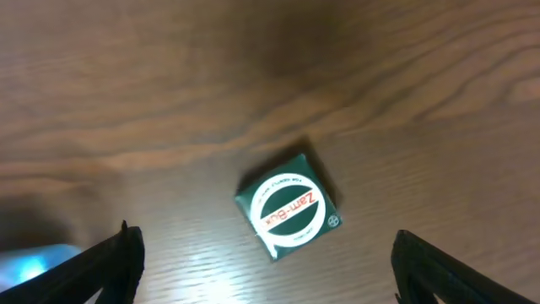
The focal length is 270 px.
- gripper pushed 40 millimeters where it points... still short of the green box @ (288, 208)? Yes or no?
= Yes.
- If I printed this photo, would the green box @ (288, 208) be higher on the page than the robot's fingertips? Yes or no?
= Yes.
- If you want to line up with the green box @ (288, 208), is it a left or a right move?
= right
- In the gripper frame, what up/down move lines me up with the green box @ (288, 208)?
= Down 54 millimeters.
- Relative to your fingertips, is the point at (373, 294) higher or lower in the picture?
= Lower.
